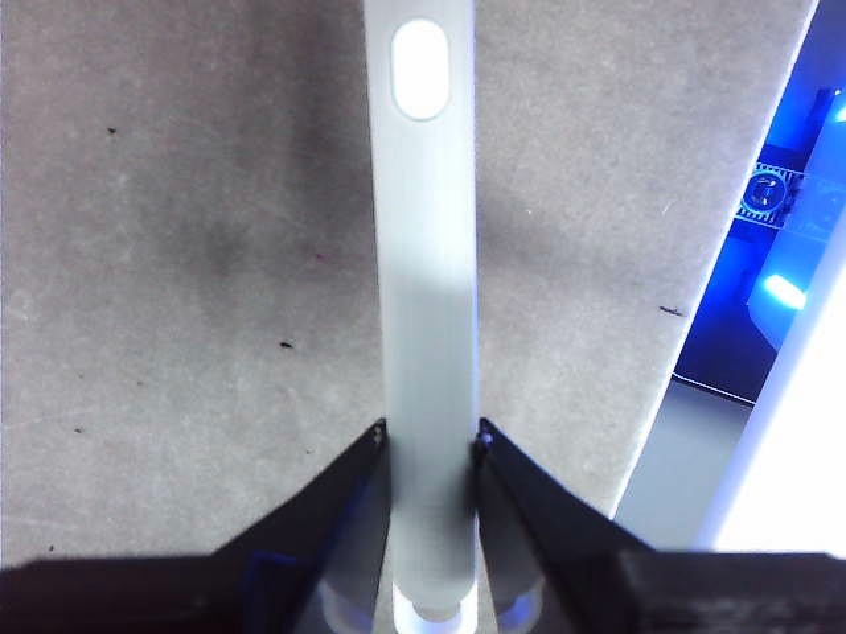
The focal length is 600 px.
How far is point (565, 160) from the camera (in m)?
0.22
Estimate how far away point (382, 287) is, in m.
0.11
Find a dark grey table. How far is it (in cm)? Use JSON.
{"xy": [159, 264], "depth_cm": 27.0}
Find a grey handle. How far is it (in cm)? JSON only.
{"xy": [426, 264], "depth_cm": 10.8}
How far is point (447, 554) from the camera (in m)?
0.12
